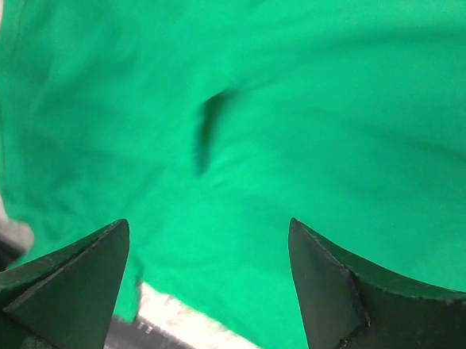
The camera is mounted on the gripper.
Give the lateral move that would center the gripper on the green t-shirt located at (204, 122). Report lengths in meters. Tell me briefly.
Answer: 0.007 m to the left, approximately.
Robot, how far forward along the gripper's pointing direction is the green t-shirt located at (204, 122) from your fingertips in meters? Tell me briefly.
Answer: 0.119 m in the pointing direction.
